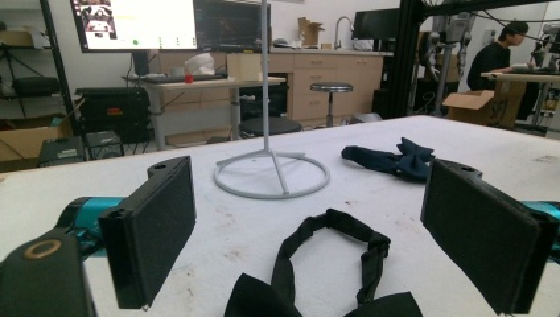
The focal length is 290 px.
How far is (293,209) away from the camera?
271mm

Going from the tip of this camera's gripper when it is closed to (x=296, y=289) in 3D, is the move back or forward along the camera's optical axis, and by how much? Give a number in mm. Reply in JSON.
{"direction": "forward", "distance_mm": 64}

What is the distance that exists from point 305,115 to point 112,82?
6.390 ft

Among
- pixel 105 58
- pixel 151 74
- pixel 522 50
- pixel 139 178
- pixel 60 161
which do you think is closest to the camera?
pixel 139 178

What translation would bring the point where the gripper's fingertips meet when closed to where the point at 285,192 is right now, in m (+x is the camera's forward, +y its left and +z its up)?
(0.179, 0.004, -0.027)

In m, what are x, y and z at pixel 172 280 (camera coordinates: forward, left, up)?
(0.183, 0.069, -0.078)

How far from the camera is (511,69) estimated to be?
1784 mm

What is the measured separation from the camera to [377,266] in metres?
0.178

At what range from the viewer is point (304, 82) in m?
3.070

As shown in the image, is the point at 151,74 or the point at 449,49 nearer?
the point at 151,74

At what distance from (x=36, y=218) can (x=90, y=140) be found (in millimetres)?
1529

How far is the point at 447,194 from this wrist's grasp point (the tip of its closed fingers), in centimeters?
4.9

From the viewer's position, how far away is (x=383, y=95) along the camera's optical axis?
323.4cm

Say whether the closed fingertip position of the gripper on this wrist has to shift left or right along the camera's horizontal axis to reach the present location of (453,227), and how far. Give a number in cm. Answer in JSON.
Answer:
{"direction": "right", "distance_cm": 4.0}

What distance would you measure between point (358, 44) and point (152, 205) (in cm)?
397.1

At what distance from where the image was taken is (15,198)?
0.282 meters

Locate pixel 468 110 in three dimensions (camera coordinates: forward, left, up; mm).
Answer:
(2096, -1383, 355)

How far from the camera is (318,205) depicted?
27.9cm

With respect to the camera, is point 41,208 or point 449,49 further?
point 449,49

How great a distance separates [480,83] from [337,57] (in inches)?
65.32

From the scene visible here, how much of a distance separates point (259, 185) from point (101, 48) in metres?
1.501

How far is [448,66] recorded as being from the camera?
325.0 centimetres

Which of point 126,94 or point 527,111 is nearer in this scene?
point 126,94

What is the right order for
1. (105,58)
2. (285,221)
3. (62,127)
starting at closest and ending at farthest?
(285,221) < (62,127) < (105,58)

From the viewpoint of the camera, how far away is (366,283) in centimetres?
17.2

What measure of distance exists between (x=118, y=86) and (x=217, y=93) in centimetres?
101.6

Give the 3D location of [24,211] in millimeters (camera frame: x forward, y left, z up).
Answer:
(260, 233, -49)
